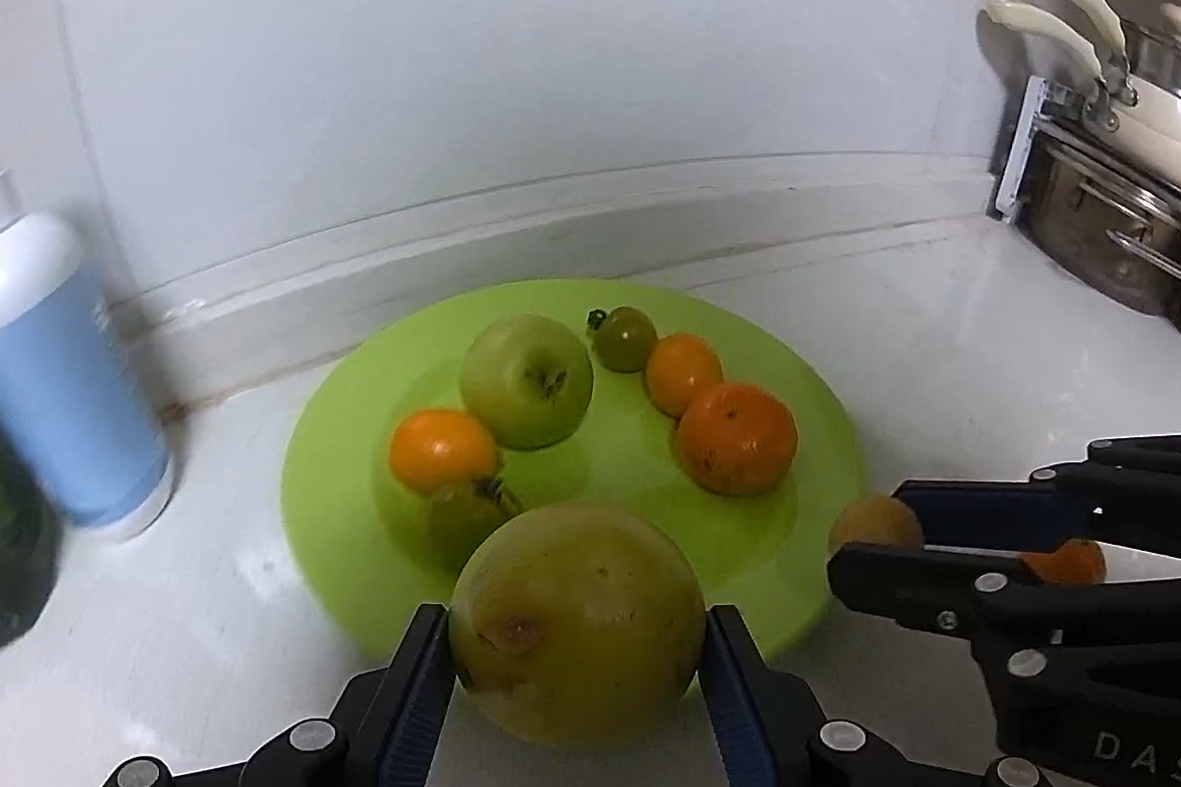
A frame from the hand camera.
Prompt: teleop here, will the small brown-green round fruit near [580, 611] fit between the pads at 100 mm open?
Response: yes

Prompt: What's the z-distance of the small brown-green round fruit near [580, 611] from the camera?
Response: Approximately 93 mm.

Prompt: How far away does the green plate near [357, 530] sit from the point where this was shot?
Response: Somewhere near 200 mm.

Prompt: In the actual world, the green plate near [357, 530] is how far from the small brown-green round fruit near [580, 611]?
Response: Somewhere around 131 mm.

